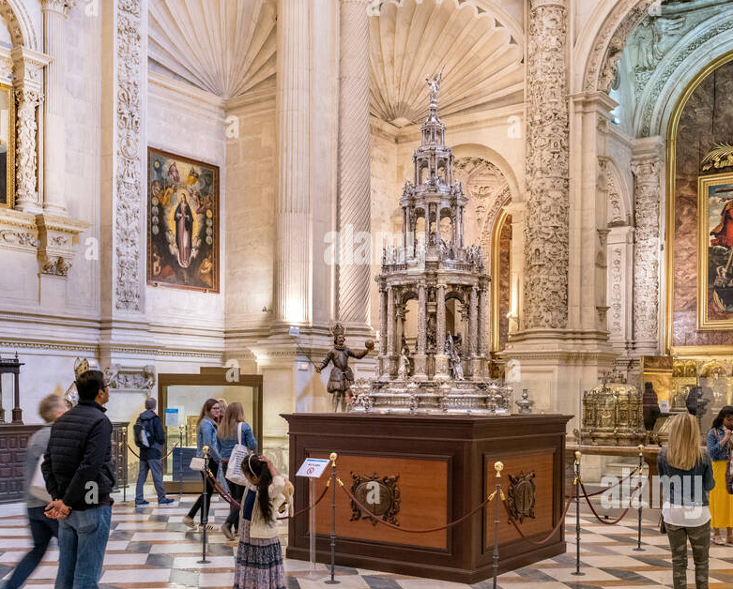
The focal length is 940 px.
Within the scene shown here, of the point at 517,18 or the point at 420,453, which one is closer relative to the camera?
the point at 420,453

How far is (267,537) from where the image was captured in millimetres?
6106

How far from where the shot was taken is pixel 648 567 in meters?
8.79

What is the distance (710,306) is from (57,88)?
1684cm

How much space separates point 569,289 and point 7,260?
10409mm

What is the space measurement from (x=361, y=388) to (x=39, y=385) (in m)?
6.47

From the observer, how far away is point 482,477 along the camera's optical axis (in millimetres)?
8283

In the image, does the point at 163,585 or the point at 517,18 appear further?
the point at 517,18

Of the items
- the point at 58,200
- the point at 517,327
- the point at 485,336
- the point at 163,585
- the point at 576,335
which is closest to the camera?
the point at 163,585

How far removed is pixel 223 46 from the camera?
744 inches

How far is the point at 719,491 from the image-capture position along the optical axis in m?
9.93

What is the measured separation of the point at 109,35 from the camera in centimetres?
1602

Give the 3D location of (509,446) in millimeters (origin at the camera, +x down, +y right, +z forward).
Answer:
(1413, 1322, 8686)

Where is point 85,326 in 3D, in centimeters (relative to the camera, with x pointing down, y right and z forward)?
(53, -456, 1531)

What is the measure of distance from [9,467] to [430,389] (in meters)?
6.35

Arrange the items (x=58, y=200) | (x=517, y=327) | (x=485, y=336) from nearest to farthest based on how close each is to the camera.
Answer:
(x=485, y=336)
(x=58, y=200)
(x=517, y=327)

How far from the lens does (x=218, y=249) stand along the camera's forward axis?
19.4 metres

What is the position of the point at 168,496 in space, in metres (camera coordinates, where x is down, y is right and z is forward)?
(2.98, -2.92, 13.88)

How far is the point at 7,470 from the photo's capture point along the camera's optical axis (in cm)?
1269

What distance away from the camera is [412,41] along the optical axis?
20.7 meters

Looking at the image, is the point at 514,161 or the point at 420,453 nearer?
the point at 420,453

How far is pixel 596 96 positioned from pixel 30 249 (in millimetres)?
11111

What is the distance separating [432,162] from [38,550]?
20.0 feet
